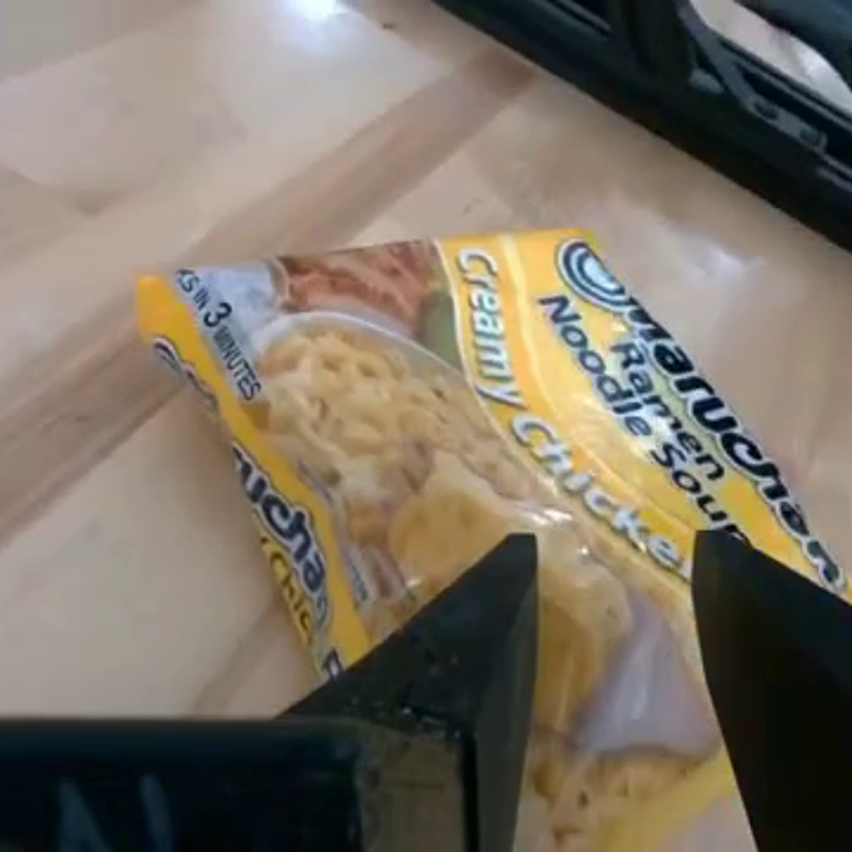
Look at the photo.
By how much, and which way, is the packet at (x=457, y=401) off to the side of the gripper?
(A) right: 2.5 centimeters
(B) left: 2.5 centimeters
(B)
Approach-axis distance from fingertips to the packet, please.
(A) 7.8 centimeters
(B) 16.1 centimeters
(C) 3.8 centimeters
(C)
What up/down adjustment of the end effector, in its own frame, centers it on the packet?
Up: 1.2 centimeters.
